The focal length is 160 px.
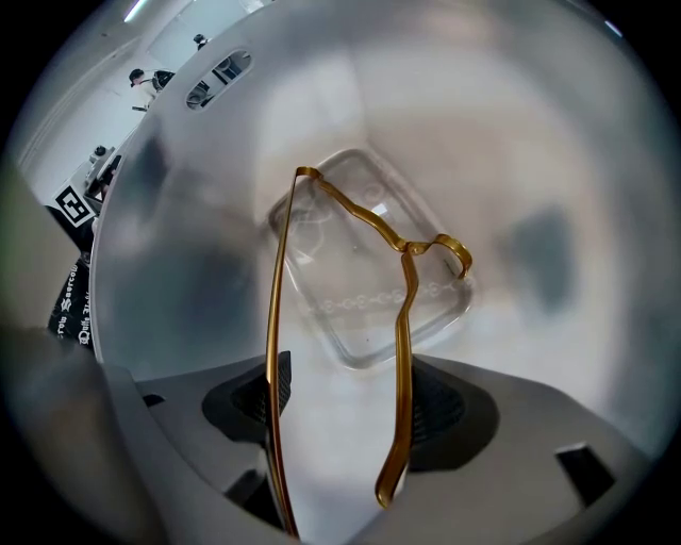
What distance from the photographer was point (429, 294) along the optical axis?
0.587 feet

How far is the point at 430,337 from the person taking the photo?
17.4cm

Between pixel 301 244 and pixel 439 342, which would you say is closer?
pixel 439 342

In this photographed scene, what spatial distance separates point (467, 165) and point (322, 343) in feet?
1.039

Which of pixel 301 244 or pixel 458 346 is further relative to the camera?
pixel 301 244

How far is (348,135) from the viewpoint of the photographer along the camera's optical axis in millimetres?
202

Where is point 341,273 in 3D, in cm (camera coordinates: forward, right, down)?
(21.2, 0.1, 0.0)

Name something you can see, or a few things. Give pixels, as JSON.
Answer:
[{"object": "hanger", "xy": [404, 318]}]

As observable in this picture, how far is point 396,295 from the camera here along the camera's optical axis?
19.0 centimetres

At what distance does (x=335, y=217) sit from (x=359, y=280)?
3.58 inches

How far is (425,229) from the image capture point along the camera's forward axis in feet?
0.586

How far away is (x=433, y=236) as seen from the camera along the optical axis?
0.577 ft

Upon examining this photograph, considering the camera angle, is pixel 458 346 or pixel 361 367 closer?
pixel 458 346

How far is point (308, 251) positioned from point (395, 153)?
18.4 centimetres

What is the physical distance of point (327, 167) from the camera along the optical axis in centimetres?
21.3

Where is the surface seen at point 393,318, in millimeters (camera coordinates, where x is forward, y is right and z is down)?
(191, 66, 57)

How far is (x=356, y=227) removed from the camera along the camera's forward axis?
0.205 meters

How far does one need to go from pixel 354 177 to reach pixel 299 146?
12.2cm
